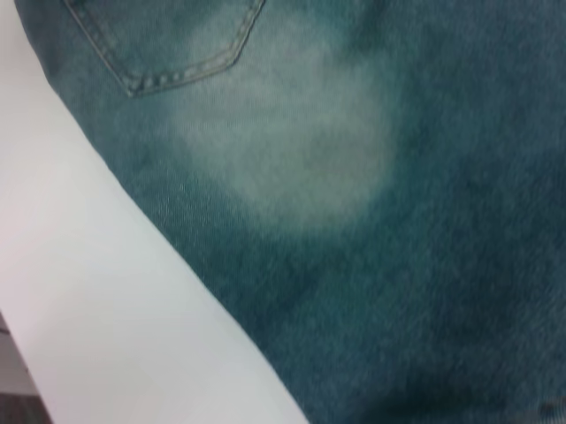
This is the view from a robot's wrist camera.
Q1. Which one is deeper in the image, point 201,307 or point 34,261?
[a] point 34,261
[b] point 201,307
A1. [a] point 34,261

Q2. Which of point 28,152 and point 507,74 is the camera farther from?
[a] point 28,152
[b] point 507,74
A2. [a] point 28,152

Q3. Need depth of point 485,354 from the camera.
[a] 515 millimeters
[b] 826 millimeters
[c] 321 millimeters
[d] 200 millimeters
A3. [d] 200 millimeters

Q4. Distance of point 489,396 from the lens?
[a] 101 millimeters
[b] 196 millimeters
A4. [b] 196 millimeters

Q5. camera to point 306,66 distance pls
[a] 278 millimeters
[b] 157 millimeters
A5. [a] 278 millimeters

